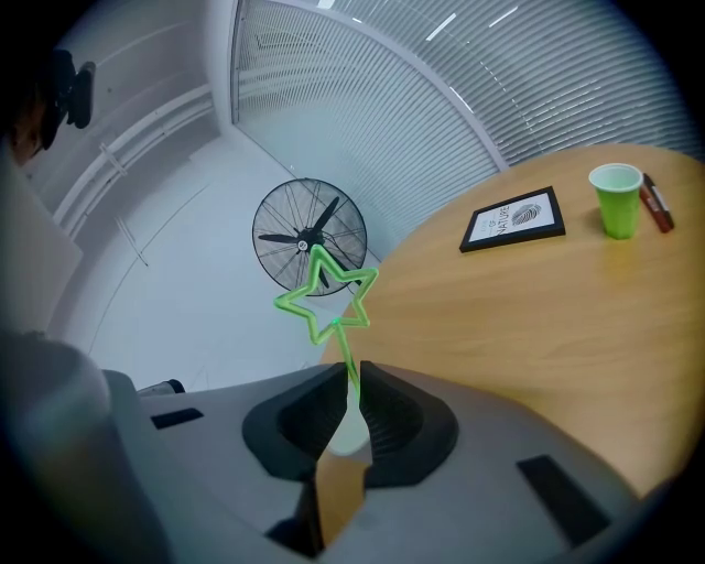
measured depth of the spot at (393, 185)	811 mm.
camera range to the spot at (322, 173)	1020 mm.
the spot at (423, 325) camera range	280 mm.
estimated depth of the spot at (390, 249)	1250 mm.
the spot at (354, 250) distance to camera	1067 mm.
